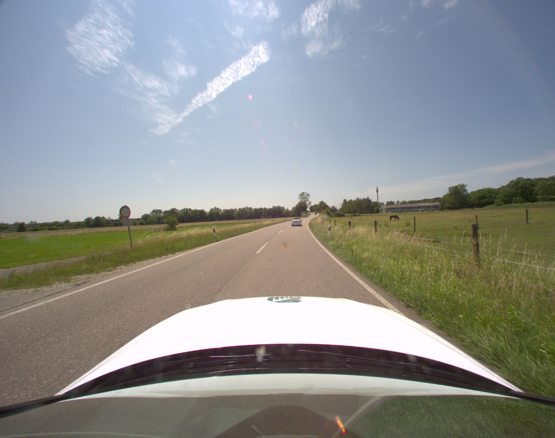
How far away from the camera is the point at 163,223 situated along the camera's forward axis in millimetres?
52910

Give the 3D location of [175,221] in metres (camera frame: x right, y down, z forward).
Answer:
(-27.75, 1.05, 54.39)

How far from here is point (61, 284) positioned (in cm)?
524

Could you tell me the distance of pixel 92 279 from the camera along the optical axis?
570 cm

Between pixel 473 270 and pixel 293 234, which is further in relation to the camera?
pixel 293 234

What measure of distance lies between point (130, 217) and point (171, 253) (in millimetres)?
2620

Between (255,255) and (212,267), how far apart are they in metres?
2.33

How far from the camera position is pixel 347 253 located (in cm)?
790

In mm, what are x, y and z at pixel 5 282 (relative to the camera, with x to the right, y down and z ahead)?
(-7901, 1830, 5939)

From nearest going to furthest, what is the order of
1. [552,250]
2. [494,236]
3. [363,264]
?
1. [363,264]
2. [552,250]
3. [494,236]

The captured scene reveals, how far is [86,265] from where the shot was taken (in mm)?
7265

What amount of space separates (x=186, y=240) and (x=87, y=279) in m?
7.50

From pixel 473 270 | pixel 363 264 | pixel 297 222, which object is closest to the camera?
pixel 473 270

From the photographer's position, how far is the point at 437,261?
5.65 meters

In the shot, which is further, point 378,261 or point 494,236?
point 494,236

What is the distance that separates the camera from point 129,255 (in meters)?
8.56

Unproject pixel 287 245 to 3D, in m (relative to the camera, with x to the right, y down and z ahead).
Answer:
(0.36, 1.52, 11.41)

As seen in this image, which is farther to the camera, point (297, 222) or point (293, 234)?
point (297, 222)

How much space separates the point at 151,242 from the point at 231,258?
5.94 m

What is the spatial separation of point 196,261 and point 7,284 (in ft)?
15.5

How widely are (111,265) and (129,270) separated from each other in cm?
180

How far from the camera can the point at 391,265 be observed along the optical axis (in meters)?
5.65

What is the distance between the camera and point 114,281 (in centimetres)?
529
